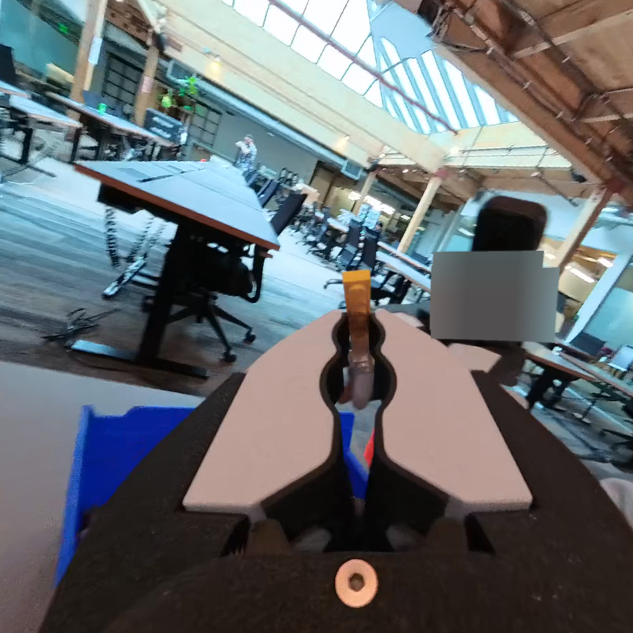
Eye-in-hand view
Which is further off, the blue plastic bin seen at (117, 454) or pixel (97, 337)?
The more distant is pixel (97, 337).
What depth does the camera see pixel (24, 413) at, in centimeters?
Approximately 40.7 centimeters.
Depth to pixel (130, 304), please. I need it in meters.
Around 2.294 meters.
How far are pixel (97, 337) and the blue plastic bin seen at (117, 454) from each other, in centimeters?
It comes to 173.6 centimeters.
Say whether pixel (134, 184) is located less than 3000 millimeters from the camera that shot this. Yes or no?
Yes.
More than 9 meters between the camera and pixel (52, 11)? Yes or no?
No.
